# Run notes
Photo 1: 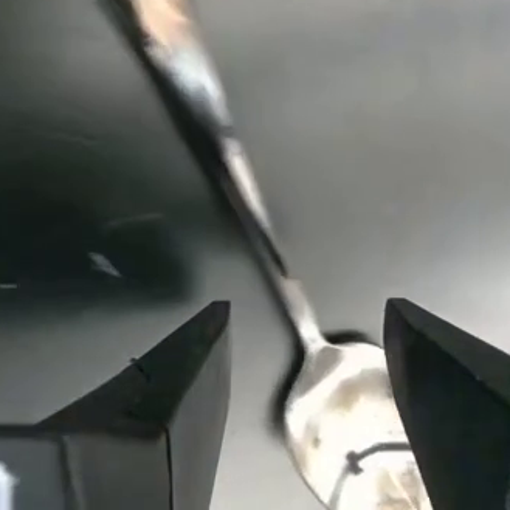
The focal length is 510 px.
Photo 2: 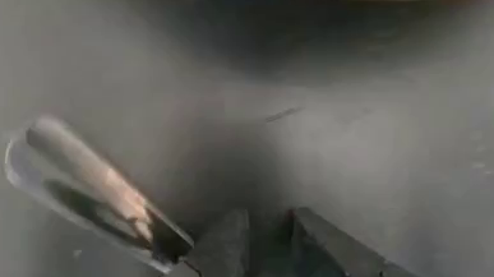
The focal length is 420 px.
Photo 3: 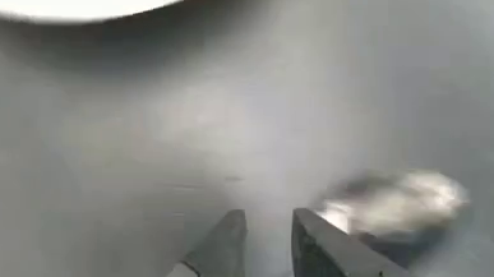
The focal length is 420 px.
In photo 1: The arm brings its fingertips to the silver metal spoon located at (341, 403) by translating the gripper 0.01 m to the right, 0.05 m down and 0.03 m forward.
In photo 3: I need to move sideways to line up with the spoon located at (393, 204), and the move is 0.07 m to the right.
